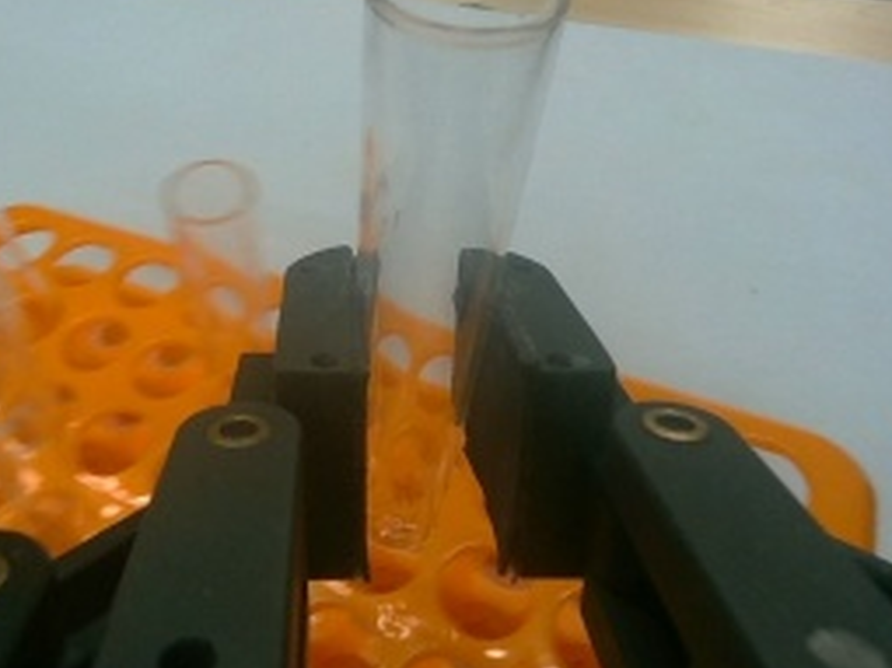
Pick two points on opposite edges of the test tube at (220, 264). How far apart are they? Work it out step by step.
Real size ≈ 1.4 cm
Edges: (181, 268), (261, 261)
Apparent size = sqrt((261 - 181)^2 + (268 - 261)^2) = 80 px
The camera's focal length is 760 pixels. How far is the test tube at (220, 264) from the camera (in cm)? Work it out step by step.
Distance from the camera = focal length * real size / apparent size = 760 * 1.4 / 80 = 13.3 cm
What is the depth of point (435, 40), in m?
0.061
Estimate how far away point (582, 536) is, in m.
0.082
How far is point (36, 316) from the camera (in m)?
0.204
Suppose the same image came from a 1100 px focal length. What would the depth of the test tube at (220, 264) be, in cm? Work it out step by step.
Distance from the camera = focal length * real size / apparent size = 1100 * 1.4 / 80 = 19.2 cm
